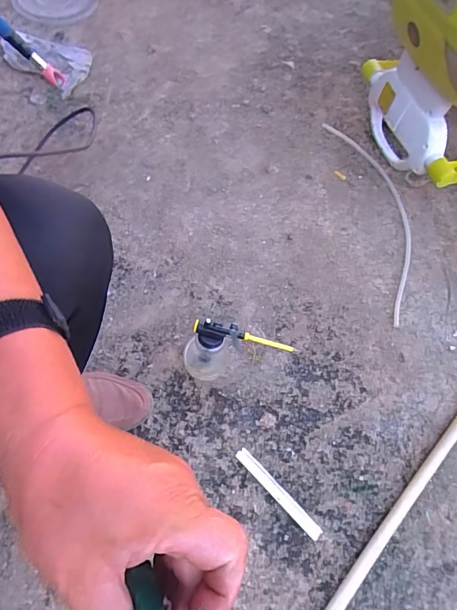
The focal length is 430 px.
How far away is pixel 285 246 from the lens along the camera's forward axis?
0.919m

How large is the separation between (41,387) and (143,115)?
42.11 inches

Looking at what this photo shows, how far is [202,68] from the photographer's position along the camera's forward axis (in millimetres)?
1262

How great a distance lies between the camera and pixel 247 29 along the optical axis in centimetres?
135.0

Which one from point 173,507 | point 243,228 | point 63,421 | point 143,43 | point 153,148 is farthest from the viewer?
point 143,43

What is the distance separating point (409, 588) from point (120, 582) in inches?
23.86

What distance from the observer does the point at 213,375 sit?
780 millimetres

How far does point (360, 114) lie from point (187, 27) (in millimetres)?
742

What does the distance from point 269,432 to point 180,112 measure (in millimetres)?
878

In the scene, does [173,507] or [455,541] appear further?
[455,541]

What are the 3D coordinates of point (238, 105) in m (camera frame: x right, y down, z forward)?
(0.026, -0.541, 1.163)

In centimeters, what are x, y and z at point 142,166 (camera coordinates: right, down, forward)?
(-21.0, -33.7, 104.6)

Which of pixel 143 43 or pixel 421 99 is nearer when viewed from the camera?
pixel 421 99

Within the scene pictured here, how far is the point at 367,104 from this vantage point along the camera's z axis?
105.7cm

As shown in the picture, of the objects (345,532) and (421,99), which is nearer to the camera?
(345,532)

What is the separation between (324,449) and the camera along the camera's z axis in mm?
724

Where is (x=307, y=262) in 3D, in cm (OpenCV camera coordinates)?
(16.6, -9.0, 89.9)

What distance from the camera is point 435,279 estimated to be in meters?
0.876

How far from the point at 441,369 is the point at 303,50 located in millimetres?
998

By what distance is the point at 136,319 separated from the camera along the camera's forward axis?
83.2 cm

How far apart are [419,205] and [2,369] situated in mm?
940

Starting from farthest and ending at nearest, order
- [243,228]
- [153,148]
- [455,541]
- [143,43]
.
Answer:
[143,43] > [153,148] > [243,228] > [455,541]

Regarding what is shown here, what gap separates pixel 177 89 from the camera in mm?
1204
